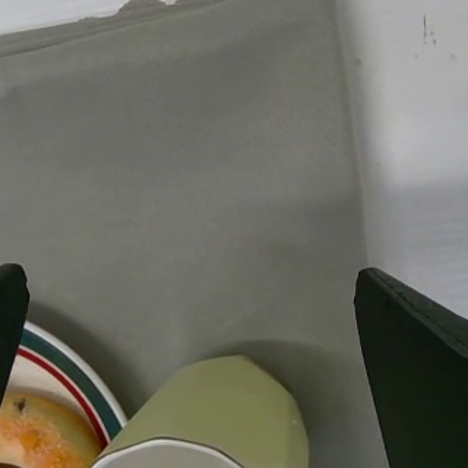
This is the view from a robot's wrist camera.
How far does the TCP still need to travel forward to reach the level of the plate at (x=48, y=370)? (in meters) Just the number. 0.05
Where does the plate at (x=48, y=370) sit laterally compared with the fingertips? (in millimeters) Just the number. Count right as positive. -82
